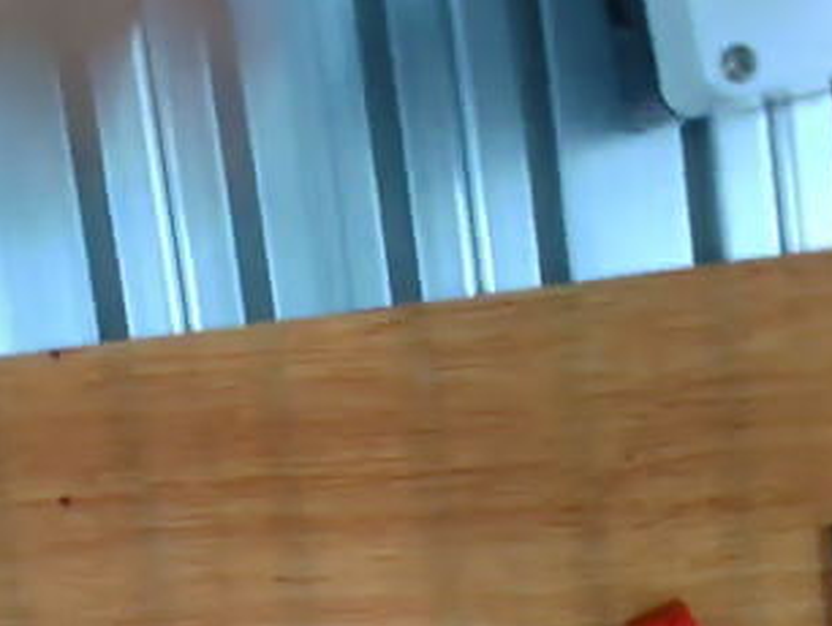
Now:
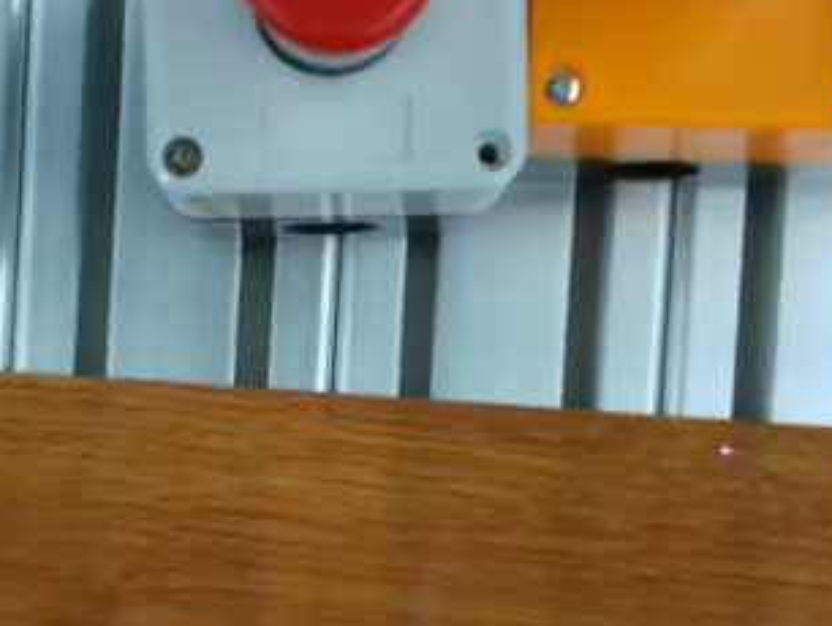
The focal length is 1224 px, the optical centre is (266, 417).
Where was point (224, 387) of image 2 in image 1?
[687, 268]
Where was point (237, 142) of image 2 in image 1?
[785, 39]
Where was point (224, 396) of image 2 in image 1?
[689, 276]
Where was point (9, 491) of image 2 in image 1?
[505, 400]
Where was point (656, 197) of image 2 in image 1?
out of view
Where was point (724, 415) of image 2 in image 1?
out of view
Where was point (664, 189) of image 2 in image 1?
out of view
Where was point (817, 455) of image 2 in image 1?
out of view
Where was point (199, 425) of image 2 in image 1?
[670, 308]
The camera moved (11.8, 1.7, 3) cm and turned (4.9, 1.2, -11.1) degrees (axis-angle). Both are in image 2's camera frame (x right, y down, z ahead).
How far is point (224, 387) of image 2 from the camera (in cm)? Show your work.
Match in image 1: (687, 268)
Lens distortion: small
Without the rotation = (687, 268) rotated by (-4.9, -1.2, 11.1) degrees = (668, 454)
Disparity in x = 668 − 224 = 444 px
Pixels from centre = 668 − 266 = 402 px
Depth = (focal length × move right − pixels from centre × move ahead) / disparity = (1224 × 11.8 − 402 × 3) / 444 = (14443.2 − 1206) / 444 = 13237.2 / 444 = 29.8 cm
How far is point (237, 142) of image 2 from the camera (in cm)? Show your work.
Match in image 1: (785, 39)
Lens distortion: small
Without the rotation = (785, 39) rotated by (-4.9, -1.2, 11.1) degrees = (797, 254)
Disparity in x = 797 − 237 = 560 px
Pixels from centre = 797 − 266 = 531 px
Depth = (focal length × move right − pixels from centre × move ahead) / disparity = (1224 × 11.8 − 531 × 3) / 560 = (14443.2 − 1593) / 560 = 12850.2 / 560 = 22.9 cm
